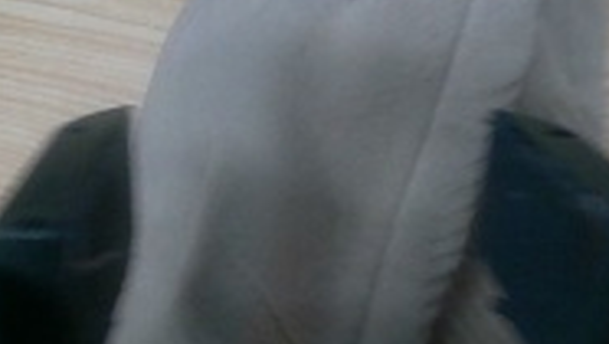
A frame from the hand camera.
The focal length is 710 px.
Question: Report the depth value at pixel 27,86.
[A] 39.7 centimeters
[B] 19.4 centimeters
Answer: B

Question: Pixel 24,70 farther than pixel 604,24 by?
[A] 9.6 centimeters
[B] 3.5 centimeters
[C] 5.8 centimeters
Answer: B

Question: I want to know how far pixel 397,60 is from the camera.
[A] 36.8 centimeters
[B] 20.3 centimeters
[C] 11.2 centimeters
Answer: C

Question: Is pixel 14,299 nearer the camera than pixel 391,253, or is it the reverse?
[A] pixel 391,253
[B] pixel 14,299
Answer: B

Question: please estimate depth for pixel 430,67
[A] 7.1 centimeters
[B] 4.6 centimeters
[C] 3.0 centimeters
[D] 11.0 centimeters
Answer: D

